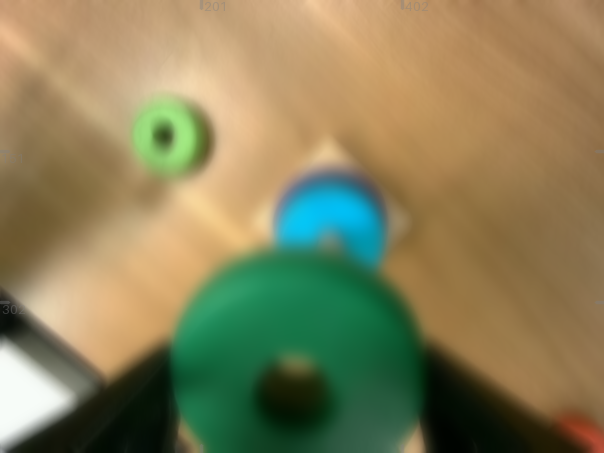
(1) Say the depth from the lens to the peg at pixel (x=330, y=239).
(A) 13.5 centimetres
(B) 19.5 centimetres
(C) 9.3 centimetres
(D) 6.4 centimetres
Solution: (B)
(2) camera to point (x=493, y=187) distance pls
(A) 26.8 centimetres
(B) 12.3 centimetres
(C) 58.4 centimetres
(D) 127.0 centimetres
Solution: (A)
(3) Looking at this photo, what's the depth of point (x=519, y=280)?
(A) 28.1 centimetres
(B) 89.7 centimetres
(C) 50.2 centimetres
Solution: (A)
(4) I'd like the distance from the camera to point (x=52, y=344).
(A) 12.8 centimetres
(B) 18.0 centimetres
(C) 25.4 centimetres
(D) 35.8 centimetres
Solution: (D)
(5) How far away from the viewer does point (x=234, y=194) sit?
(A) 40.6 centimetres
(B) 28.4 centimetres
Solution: (B)
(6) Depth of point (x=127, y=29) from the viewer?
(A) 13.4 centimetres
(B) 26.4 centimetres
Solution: (B)
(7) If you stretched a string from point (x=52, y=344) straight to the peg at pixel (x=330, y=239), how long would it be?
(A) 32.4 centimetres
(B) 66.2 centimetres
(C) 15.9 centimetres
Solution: (A)
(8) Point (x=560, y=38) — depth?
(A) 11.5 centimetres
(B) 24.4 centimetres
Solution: (B)
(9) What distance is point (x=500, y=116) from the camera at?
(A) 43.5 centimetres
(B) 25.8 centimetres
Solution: (B)
